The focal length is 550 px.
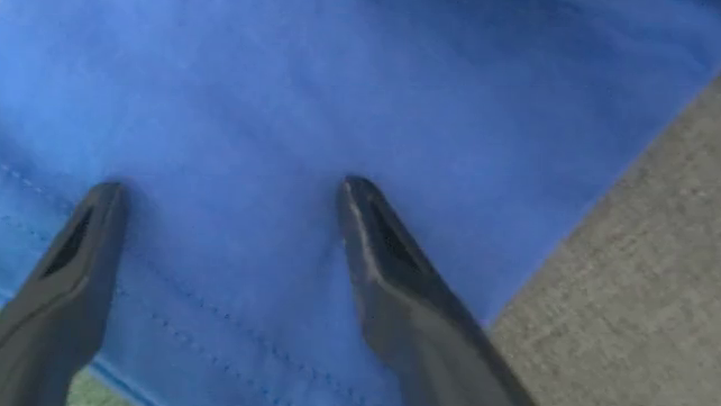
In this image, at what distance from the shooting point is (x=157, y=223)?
0.094 m

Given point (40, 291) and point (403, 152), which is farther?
point (403, 152)

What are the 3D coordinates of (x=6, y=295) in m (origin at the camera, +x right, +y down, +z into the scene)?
(-0.061, 0.017, 0.088)

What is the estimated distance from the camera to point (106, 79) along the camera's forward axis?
93 millimetres

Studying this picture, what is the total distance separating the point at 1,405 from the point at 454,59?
0.286 feet

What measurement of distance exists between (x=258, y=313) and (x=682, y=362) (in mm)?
75

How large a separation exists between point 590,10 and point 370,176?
4.9cm

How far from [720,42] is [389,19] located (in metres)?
0.059

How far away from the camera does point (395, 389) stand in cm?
9.9

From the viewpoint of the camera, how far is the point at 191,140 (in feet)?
0.313

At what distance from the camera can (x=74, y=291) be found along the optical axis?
2.89 inches

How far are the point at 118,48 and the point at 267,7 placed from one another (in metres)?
0.029

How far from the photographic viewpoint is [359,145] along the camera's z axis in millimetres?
101

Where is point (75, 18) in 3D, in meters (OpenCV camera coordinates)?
(-0.053, -0.034, 0.093)

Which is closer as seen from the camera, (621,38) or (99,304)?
(99,304)

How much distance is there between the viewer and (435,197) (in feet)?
0.340

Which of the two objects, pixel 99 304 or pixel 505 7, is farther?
pixel 505 7

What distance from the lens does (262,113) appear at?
3.84 inches

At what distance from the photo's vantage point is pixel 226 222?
0.096 m

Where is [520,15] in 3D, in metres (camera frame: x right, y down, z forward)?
(0.029, -0.034, 0.103)
